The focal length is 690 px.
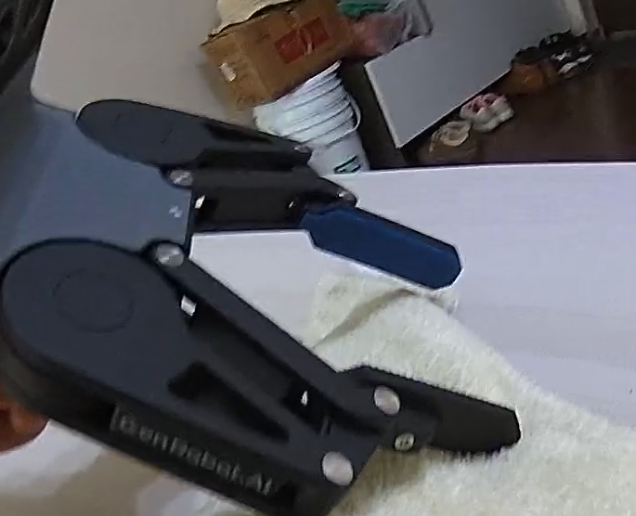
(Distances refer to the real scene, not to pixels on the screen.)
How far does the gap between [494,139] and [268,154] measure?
2279 millimetres

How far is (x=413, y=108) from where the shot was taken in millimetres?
2345

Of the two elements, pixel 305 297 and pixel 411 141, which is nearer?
pixel 305 297

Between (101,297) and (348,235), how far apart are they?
4.44 inches

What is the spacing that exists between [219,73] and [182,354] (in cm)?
218.3

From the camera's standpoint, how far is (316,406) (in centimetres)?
14.6

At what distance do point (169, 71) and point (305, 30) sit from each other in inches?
17.11

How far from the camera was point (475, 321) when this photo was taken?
0.895 feet

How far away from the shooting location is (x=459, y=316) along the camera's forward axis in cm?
28.1

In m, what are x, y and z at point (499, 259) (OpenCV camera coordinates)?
(0.083, -0.001, 0.312)

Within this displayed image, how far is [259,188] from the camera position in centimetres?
21.8

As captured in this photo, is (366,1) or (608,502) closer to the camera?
(608,502)

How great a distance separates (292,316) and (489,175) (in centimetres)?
15.9

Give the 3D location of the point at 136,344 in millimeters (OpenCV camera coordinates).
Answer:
(-36, 17, 133)

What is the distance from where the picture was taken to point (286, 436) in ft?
0.442

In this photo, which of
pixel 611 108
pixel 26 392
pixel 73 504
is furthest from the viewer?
pixel 611 108

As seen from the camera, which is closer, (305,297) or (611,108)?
(305,297)

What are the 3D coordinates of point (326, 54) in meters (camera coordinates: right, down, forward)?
(0.032, -0.645, 2.118)

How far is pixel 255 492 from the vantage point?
134 mm

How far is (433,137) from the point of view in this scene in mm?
2400

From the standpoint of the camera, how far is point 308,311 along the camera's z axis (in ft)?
1.058

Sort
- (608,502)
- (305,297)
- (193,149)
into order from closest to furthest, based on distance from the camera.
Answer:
1. (608,502)
2. (193,149)
3. (305,297)

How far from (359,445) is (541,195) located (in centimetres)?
25.5
